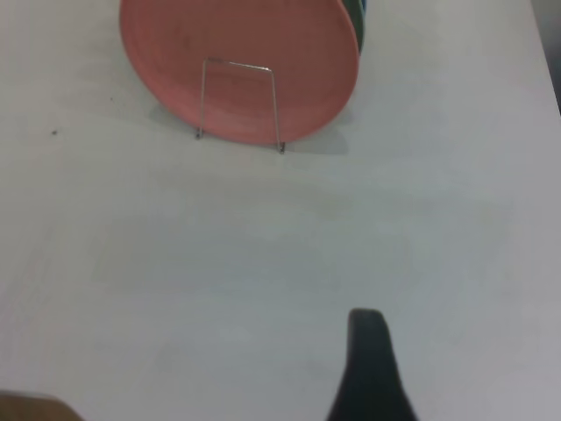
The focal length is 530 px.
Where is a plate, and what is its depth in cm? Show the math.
Pixel: (264, 44)
Edges: (138, 76), (357, 76)
Size in the image = 357 - 138 = 219 px
Actual size ≈ 20.5 cm
Distance from the camera = focal length * actual size / size in the image = 530 * 20.5 / 219 = 49.6 cm
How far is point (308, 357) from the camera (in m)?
0.43
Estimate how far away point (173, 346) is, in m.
0.42
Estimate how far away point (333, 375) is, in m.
0.42
